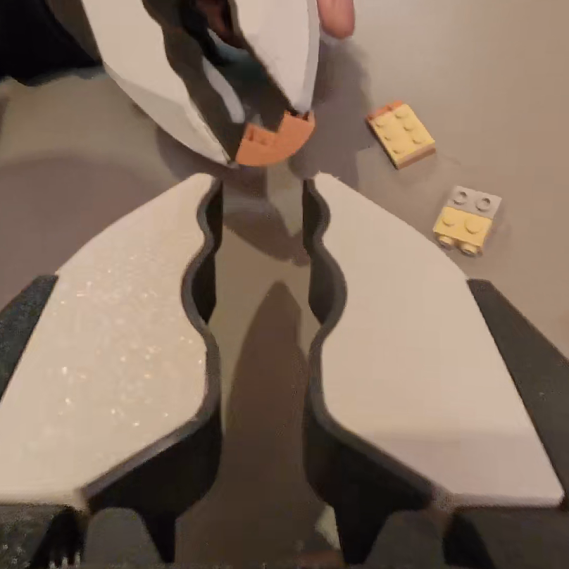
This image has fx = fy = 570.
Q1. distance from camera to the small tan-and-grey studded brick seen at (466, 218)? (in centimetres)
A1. approximately 18.3 centimetres

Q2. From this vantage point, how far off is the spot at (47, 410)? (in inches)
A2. approximately 2.9 inches

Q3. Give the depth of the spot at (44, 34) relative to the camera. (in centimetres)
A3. approximately 30.3 centimetres

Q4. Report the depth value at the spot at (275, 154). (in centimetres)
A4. approximately 14.1 centimetres

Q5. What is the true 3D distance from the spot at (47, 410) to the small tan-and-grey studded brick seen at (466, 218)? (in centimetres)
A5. approximately 14.6 centimetres

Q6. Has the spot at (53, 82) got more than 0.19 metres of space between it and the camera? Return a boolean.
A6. true

